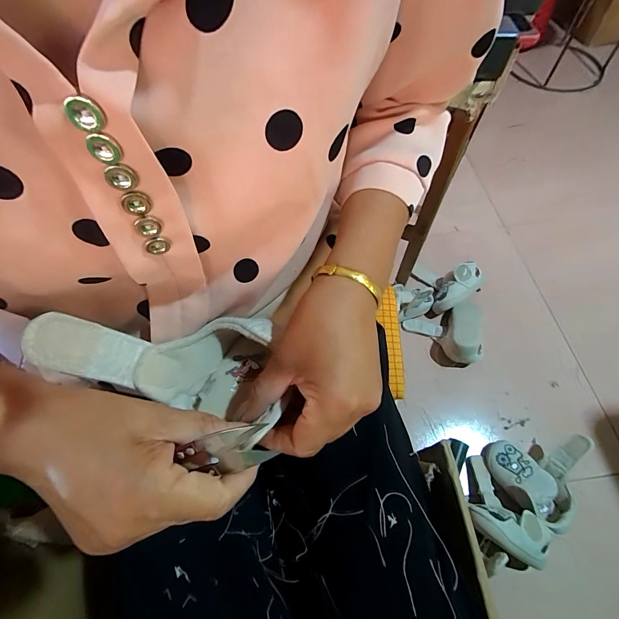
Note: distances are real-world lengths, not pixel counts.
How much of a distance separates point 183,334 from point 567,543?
0.713m

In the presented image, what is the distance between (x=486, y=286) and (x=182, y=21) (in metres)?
0.820

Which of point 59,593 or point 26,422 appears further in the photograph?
point 59,593

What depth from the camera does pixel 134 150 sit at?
13.2 centimetres

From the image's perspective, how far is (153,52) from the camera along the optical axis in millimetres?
120

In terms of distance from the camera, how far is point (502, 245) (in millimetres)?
840

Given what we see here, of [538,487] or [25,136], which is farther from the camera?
[538,487]

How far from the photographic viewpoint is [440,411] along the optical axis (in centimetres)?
67.3

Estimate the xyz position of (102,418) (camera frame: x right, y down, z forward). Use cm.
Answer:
(-10.6, 5.6, 17.0)

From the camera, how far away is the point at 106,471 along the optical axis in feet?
0.520

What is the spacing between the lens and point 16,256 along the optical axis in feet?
0.560

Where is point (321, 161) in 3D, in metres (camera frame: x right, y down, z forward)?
(0.006, -0.076, 0.172)

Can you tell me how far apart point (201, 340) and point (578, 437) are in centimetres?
64.0

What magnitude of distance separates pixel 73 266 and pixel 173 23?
13.2 centimetres

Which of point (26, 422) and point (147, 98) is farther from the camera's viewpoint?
point (26, 422)

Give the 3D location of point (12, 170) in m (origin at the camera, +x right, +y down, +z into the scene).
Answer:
(-0.123, -0.058, 0.138)

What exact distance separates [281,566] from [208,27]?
33.9 centimetres

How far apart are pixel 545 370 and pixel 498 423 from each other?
16.0 centimetres

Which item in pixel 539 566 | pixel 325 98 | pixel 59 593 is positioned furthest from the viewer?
pixel 539 566

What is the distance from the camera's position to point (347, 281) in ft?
0.698

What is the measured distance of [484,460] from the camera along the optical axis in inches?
24.30

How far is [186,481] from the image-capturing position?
0.547ft

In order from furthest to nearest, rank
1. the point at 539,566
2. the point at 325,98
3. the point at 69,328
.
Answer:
the point at 539,566, the point at 69,328, the point at 325,98
